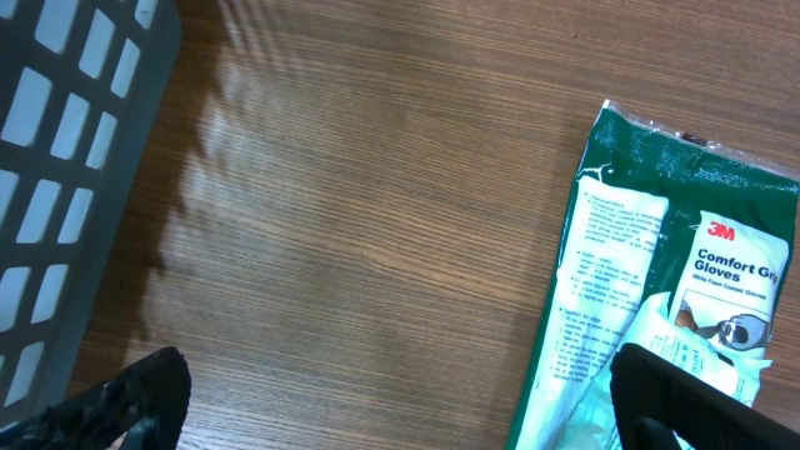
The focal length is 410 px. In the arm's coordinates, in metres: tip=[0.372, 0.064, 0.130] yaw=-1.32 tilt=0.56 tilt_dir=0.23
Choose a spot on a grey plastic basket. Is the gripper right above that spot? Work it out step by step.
Grey plastic basket: pixel (88, 49)
Spot straight below the gripper: (396, 309)
Gap right in the image ≈ -0.128 m
Gap up in the image ≈ 0.111 m
Image right, in the arm's axes = (cos(yaw), sin(yaw)) = (cos(-1.32), sin(-1.32)) = (0.248, -0.969)
Image up, in the arm's axes = (-sin(yaw), cos(yaw)) = (0.969, 0.248)
Move = gap right · image right + gap up · image up = -0.128 · (0.248, -0.969) + 0.111 · (0.969, 0.248) = (0.076, 0.152) m
Goal = tip + move = (0.372, 0.064) + (0.076, 0.152) = (0.448, 0.216) m
Length of the move = √(0.076² + 0.152²) = 0.170 m
Lined up (within 0.02 m)? 0.170 ≥ 0.02, so no
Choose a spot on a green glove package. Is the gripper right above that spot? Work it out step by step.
Green glove package: pixel (679, 233)
Spot straight below the gripper: (396, 309)
Gap right in the image ≈ 0.162 m
Gap up in the image ≈ 0.045 m
Image right, in the arm's axes = (cos(yaw), sin(yaw)) = (cos(-1.32), sin(-1.32)) = (0.248, -0.969)
Image up, in the arm's axes = (-sin(yaw), cos(yaw)) = (0.969, 0.248)
Move = gap right · image right + gap up · image up = 0.162 · (0.248, -0.969) + 0.045 · (0.969, 0.248) = (0.084, -0.146) m
Goal = tip + move = (0.372, 0.064) + (0.084, -0.146) = (0.456, -0.082) m
Length of the move = √(0.084² + (-0.146)²) = 0.168 m
Lined up (within 0.02 m)? 0.168 ≥ 0.02, so no
